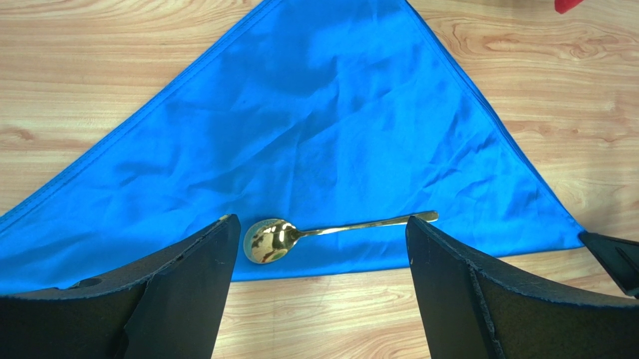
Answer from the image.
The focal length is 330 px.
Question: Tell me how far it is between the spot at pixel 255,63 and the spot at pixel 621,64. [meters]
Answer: 0.470 m.

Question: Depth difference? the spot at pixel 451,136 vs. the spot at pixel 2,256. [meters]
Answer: 0.104 m.

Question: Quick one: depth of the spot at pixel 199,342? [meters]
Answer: 0.102 m.

